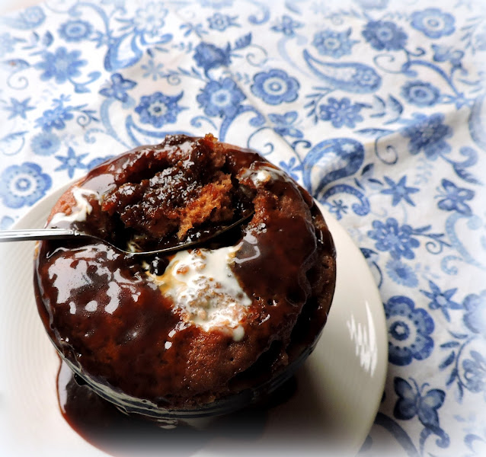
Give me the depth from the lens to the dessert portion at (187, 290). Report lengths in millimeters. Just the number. 250
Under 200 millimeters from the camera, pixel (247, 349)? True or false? False
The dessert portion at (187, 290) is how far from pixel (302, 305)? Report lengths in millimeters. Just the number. 37
